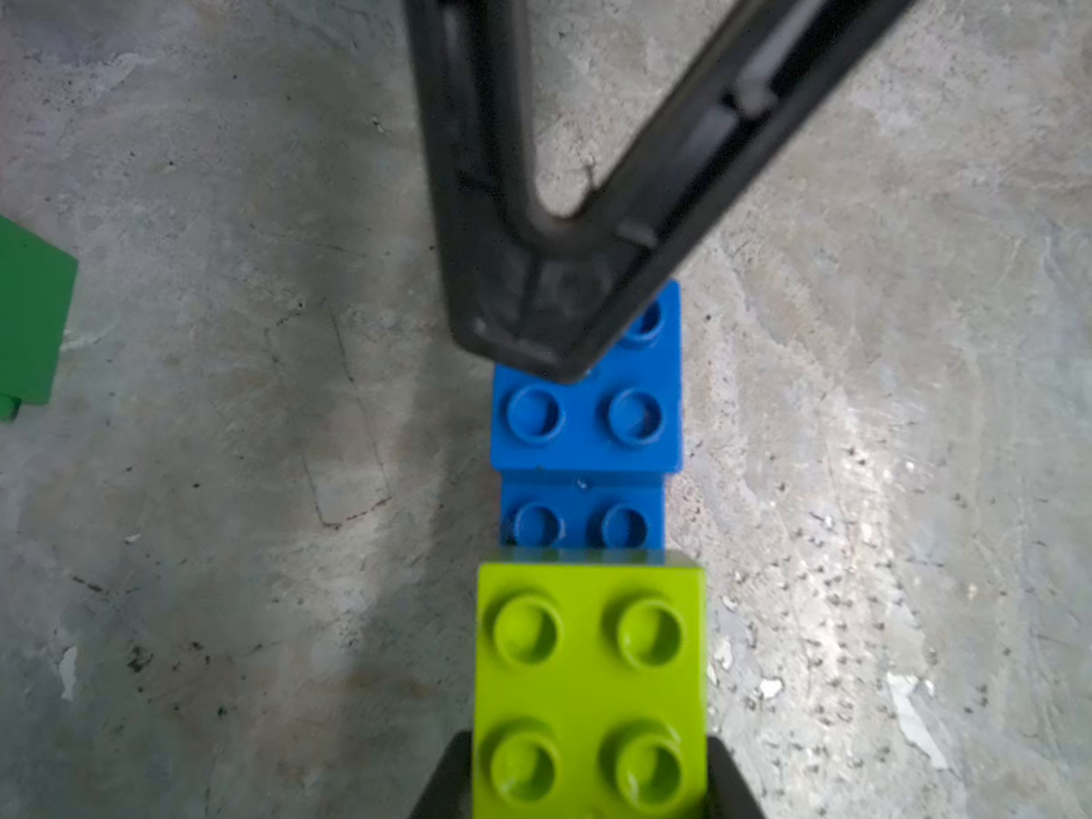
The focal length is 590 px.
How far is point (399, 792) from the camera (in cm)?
13.7
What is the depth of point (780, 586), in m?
0.145
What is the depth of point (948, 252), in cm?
16.2
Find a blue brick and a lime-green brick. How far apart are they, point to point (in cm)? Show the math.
Blue brick: pixel (576, 515), depth ≈ 10.1 cm
Lime-green brick: pixel (587, 661), depth ≈ 7.9 cm
Offset across the image ≈ 1.5 cm
Depth offset = 10.1 − 7.9 = 2.2 cm
Distance = √(offset across the image² + depth offset²) = √(1.5² + 2.2²) = 2.7 cm
